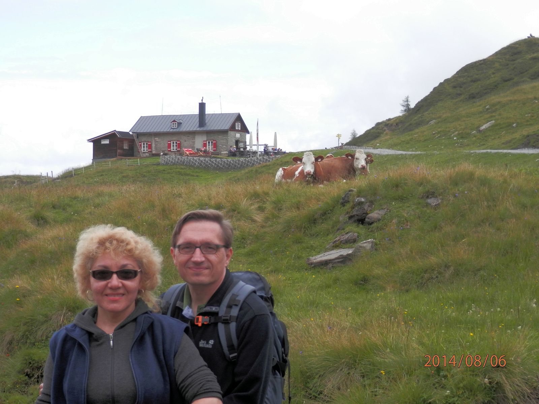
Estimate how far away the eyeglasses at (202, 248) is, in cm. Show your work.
Edges: (175, 246), (226, 246)
True span ≈ 15.2 cm
Span in pixels = 226 - 175 = 51 px
Focal length ≈ 1130 px
Depth = focal length × true span / span in pixels = 1130 × 15.2 / 51 = 336.8 cm
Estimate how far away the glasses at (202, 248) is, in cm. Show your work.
Edges: (175, 247), (226, 247)
True span ≈ 15.0 cm
Span in pixels = 226 - 175 = 51 px
Depth = focal length × true span / span in pixels = 1130 × 15.0 / 51 = 332.4 cm
